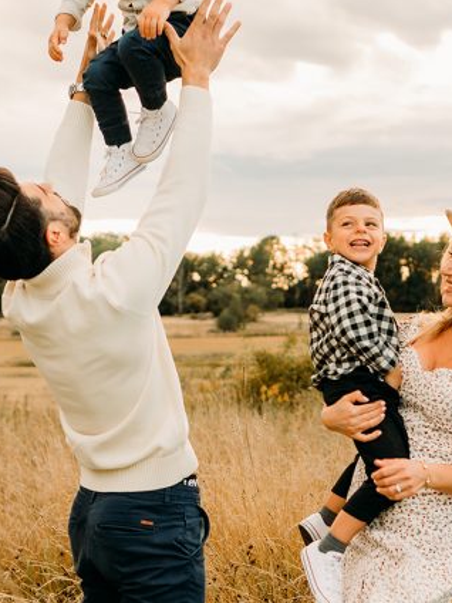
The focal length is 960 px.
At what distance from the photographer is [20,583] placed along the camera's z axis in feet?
16.1

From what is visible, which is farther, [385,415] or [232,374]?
[232,374]

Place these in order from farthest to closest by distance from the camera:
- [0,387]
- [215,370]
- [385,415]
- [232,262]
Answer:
[232,262], [215,370], [0,387], [385,415]

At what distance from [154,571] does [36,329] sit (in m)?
0.72

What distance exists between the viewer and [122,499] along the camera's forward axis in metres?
2.54

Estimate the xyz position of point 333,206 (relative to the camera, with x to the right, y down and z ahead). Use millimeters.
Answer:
(345, -302, 3138)

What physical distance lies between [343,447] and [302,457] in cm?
106

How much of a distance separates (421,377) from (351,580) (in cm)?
66

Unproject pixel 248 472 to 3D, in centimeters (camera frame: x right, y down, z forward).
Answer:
(13, 104, 577)

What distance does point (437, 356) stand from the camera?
9.70 ft

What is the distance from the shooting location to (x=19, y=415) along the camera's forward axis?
9811 millimetres

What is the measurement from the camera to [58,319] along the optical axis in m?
2.46

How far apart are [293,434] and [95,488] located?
5777mm

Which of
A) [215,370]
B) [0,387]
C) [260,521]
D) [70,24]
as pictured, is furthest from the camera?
[215,370]

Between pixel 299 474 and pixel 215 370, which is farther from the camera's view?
pixel 215 370

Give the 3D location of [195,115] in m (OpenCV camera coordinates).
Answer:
(-0.08, -0.48, 2.57)

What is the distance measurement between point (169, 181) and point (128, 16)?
47.5 inches

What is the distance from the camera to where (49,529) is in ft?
17.4

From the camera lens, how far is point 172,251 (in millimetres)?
2507

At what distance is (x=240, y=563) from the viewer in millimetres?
4552

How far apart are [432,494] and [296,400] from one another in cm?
854

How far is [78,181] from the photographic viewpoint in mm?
3030
